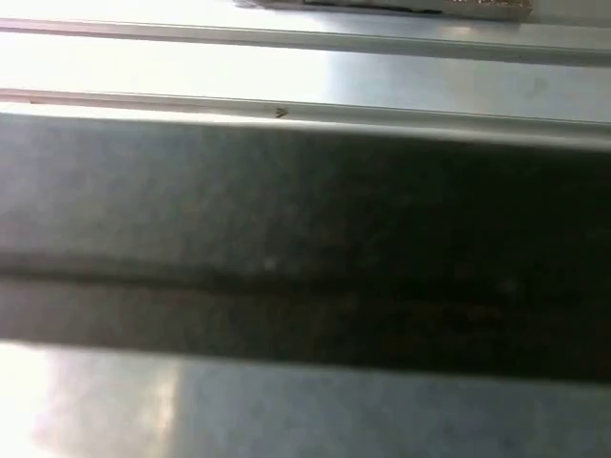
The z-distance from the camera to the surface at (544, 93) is 19.7 cm.
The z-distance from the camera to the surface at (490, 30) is 20.2 cm.
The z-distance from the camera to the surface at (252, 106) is 20.0 cm.
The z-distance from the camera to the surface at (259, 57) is 20.2 cm.
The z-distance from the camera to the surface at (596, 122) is 19.3 cm.
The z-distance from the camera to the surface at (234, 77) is 20.1 cm.
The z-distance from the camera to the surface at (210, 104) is 20.1 cm.
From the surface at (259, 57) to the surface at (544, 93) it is 15.2 cm.
